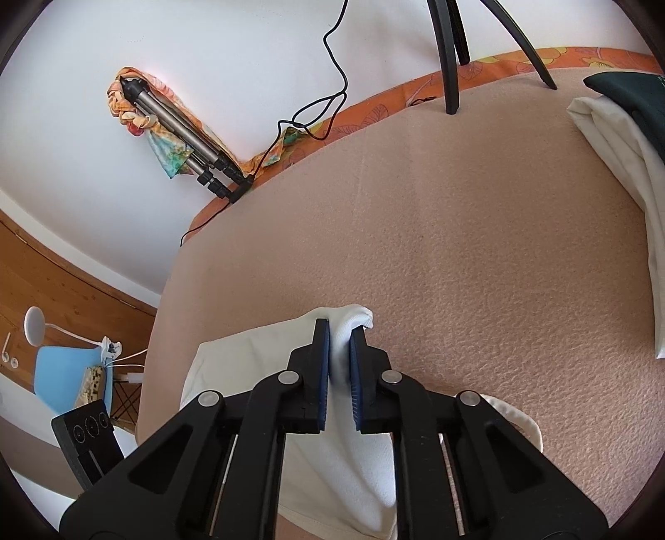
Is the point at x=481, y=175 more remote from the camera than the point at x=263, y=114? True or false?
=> false
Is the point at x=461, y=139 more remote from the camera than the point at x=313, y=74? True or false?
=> false
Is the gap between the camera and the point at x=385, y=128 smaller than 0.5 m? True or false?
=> true
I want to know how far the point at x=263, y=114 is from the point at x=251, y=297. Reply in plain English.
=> In the real scene, the point at x=263, y=114 and the point at x=251, y=297 are separated by 0.298 m, point to point.
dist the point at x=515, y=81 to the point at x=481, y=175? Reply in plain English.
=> As the crow flies, the point at x=515, y=81 to the point at x=481, y=175 is 0.157 m.
